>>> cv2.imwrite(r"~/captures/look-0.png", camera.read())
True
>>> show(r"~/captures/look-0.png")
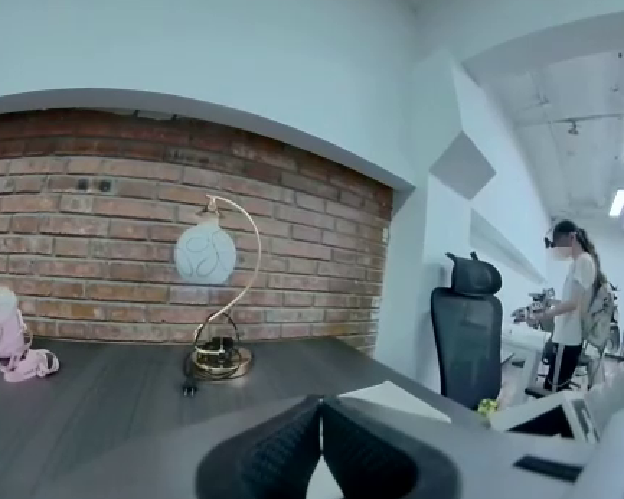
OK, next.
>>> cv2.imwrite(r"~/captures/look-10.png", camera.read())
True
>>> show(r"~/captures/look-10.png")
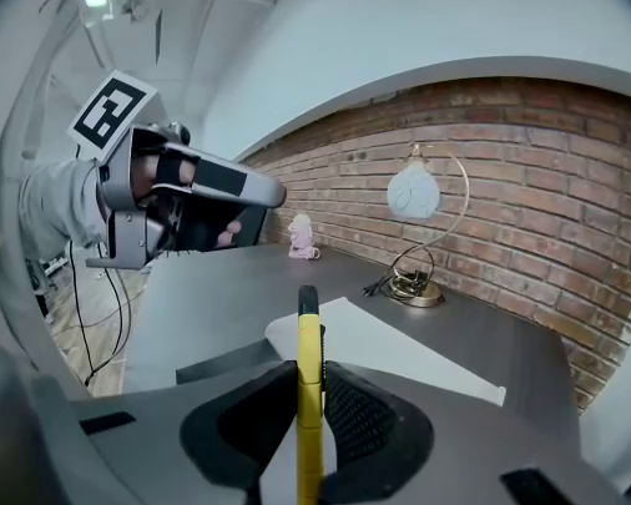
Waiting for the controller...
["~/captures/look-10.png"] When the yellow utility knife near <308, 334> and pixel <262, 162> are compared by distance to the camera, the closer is the yellow utility knife near <308, 334>.
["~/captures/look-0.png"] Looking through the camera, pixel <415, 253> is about 835 millimetres away.
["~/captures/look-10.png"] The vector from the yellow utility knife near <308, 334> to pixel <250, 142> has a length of 1624 millimetres.
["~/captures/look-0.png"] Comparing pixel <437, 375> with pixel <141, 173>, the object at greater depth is pixel <437, 375>.
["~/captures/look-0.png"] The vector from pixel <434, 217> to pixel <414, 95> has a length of 620 millimetres.
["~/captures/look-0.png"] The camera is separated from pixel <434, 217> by 846 millimetres.
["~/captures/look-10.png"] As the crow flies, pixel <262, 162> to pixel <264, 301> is 1447 millimetres.
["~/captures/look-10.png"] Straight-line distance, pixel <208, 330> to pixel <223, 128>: 2468 millimetres.
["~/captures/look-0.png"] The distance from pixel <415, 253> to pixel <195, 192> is 819 millimetres.
